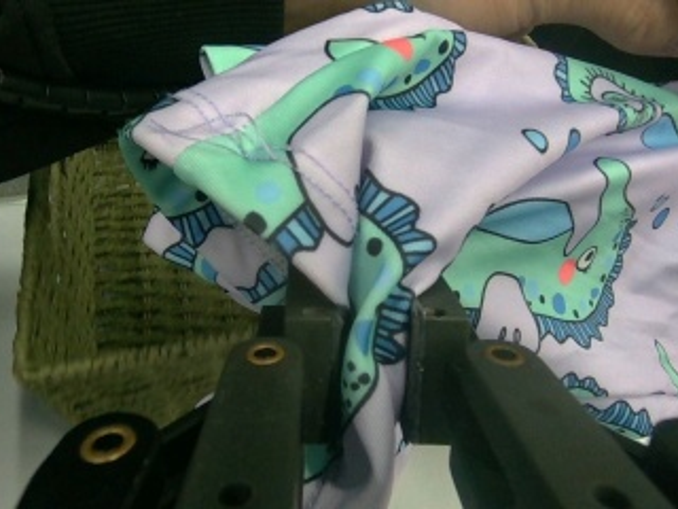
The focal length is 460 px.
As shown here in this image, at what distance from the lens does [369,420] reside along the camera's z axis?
0.076 m

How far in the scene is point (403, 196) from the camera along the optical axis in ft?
0.279

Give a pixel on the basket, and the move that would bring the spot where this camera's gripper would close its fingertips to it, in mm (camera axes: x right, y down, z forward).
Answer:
[109,308], offset (-160, 31, 194)

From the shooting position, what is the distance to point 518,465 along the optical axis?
54 mm

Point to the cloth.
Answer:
(501, 191)

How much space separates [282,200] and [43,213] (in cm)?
19.7

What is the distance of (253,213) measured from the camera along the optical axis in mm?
79

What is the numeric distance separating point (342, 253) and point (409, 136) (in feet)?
0.087

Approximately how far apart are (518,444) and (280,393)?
0.097 ft

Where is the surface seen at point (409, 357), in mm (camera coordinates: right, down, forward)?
(12, 18, 80)

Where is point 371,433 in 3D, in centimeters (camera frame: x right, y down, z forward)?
(0.5, 2.9, 7.6)

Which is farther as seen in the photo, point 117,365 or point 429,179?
point 117,365

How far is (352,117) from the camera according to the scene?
0.086 meters

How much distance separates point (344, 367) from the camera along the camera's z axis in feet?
0.262

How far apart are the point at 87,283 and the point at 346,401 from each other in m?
0.276

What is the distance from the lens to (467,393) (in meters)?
0.070

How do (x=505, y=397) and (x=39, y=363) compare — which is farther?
(x=39, y=363)

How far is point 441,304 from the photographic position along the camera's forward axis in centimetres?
8.0

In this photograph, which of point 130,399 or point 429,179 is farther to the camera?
point 130,399
